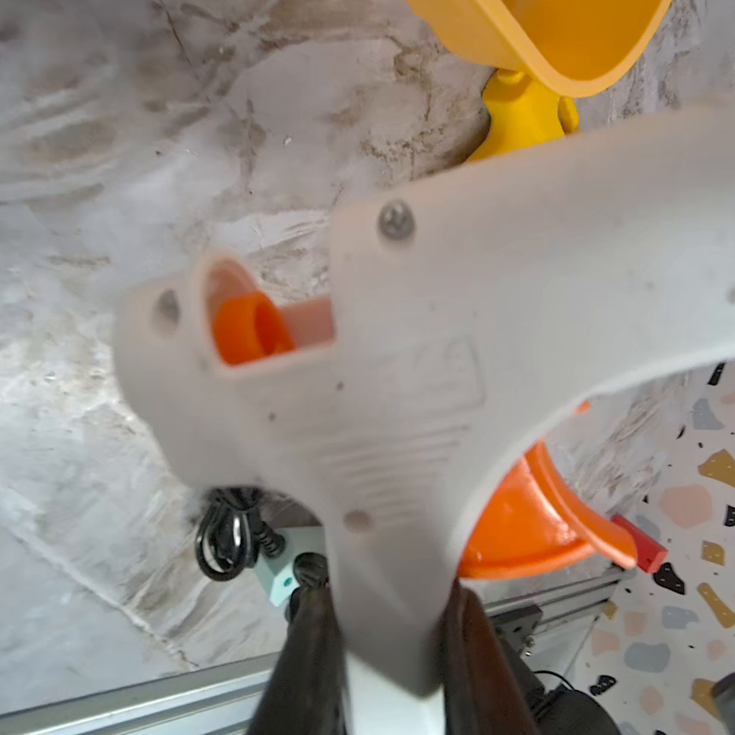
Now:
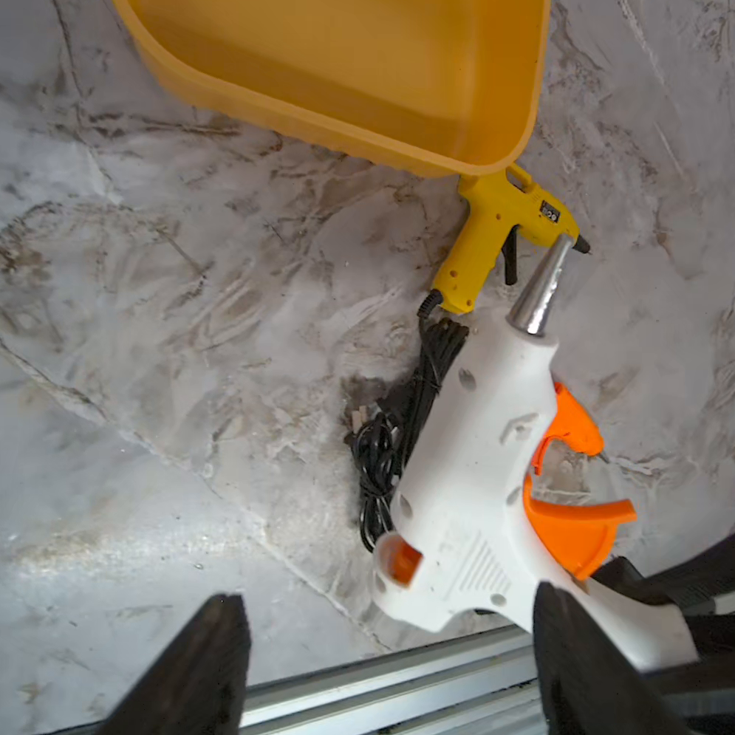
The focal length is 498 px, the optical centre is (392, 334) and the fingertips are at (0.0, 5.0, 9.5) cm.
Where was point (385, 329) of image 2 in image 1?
[315, 266]
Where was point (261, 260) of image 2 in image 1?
[128, 70]
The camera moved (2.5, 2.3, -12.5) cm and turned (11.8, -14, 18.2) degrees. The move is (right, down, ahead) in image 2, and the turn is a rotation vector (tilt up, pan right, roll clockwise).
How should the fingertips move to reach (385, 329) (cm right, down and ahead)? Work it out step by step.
Match in image 1: (315, 266)
Lens distortion: small
Corrected for the turn = (315, 266) rotated by (-11.8, 14, -18.2) degrees = (435, 376)
Parallax in x = 435 − 385 = 50 px
Pixels from centre = 435 − 392 = 43 px
Depth = (focal length × move right − pixels from centre × move ahead) ÷ parallax = (498 × 2.5 − 43 × (-12.5)) ÷ 50 = (1245 − (-537.5)) ÷ 50 = 1782.5 ÷ 50 = 35.6 cm
Right of the camera = (x − centre x) × depth ÷ focal length = (385 − 392) × 35.6 ÷ 498 = -0.5 cm
Down from the camera = (y − centre y) × depth ÷ focal length = (329 − 334) × 35.6 ÷ 498 = -0.4 cm
Offset = (right, down, depth) − fingertips = (-0.5, -0.4, 35.6) − (0.0, 5.0, 9.5) = (-0.5, -5.4, 26.1) cm
Would closing now pinch that exact spot? no
